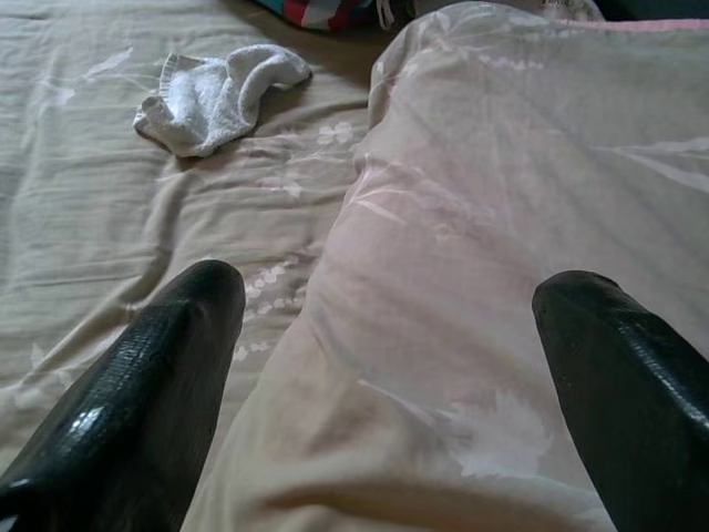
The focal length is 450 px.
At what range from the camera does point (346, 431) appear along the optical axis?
189 millimetres

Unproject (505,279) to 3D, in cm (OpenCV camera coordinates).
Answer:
(7.9, 0.7, 24.2)

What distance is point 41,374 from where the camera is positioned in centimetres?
29.9

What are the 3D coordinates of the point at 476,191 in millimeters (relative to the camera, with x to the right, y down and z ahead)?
(75, -48, 282)

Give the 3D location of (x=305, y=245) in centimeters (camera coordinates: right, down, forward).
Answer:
(-4.5, -1.8, 37.2)

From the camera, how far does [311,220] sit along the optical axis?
15.24 inches

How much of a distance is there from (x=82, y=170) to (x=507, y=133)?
0.37 m

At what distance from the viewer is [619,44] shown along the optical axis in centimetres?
36.0

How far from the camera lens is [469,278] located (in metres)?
0.24

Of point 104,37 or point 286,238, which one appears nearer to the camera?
point 286,238

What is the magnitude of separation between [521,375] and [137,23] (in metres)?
0.56

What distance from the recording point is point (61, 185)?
0.39 m

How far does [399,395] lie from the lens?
0.650 ft

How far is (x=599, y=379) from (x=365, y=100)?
0.43 meters

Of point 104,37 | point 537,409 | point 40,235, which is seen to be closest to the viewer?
point 537,409

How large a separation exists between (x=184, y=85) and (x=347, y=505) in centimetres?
42.4

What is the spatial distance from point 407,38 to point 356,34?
12.3cm

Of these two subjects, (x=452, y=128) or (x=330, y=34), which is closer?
(x=452, y=128)

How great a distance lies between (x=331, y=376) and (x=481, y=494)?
0.263ft

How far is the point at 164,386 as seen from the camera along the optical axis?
0.201 ft

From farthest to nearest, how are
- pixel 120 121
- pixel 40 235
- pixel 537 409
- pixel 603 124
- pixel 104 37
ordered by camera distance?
pixel 104 37 → pixel 120 121 → pixel 40 235 → pixel 603 124 → pixel 537 409

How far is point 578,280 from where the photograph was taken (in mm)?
90

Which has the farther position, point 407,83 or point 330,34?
point 330,34
